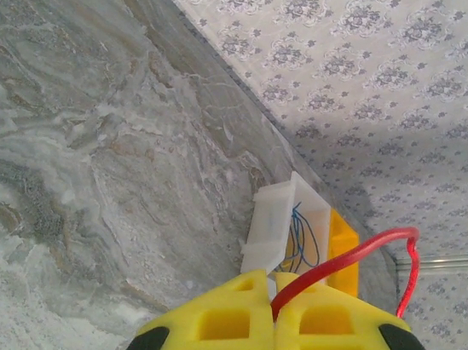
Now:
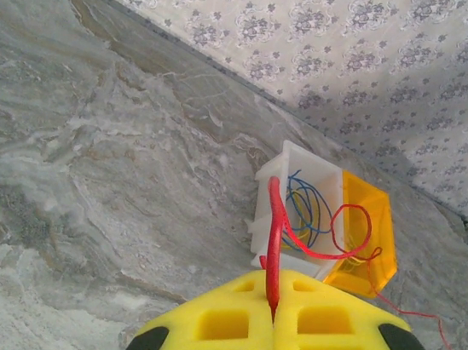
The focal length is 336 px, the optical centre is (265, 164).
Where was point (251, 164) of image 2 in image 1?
[251, 184]
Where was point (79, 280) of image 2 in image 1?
[86, 286]
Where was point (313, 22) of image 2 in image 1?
[342, 68]
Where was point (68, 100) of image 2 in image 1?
[100, 83]
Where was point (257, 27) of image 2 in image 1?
[289, 55]
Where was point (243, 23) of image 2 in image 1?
[278, 47]
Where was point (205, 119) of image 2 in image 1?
[219, 130]
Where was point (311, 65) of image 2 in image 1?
[323, 103]
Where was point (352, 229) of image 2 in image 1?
hidden
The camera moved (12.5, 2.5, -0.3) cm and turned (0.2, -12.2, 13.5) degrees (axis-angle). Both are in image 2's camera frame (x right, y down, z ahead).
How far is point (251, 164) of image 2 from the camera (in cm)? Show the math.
Match in image 1: (251, 184)
Lens distortion: small
Without the rotation = (251, 184) rotated by (-0.2, 12.2, -13.5) degrees = (328, 180)
Disparity in x = 328 - 251 = 77 px
Pixels from centre = 328 - 265 = 63 px
Depth = (focal length · move right - pixels from centre · move ahead) / disparity = (336 · 12.5 - 63 · (-0.3)) / 77 = (4200 - (-18.9)) / 77 = 4218.9 / 77 = 54.8 cm
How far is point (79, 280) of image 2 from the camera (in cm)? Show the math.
Match in image 1: (86, 286)
Lens distortion: small
Without the rotation = (86, 286) rotated by (-0.2, 12.2, -13.5) degrees = (199, 306)
Disparity in x = 199 - 79 = 120 px
Pixels from centre = 199 - 265 = -66 px
Depth = (focal length · move right - pixels from centre · move ahead) / disparity = (336 · 12.5 - (-66) · (-0.3)) / 120 = (4200 - 19.8) / 120 = 4180.2 / 120 = 34.8 cm
